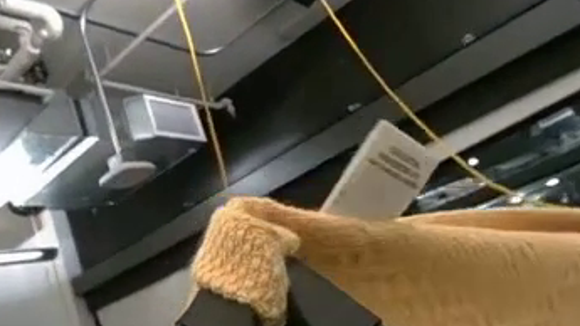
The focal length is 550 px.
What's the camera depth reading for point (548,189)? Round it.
approx. 3.2 m
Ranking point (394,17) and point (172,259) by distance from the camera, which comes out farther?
point (172,259)
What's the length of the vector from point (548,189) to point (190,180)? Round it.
approx. 2.4 m
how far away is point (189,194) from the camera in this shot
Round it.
approx. 4.2 m
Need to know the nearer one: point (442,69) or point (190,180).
point (442,69)
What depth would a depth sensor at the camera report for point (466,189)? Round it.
approx. 3.4 m
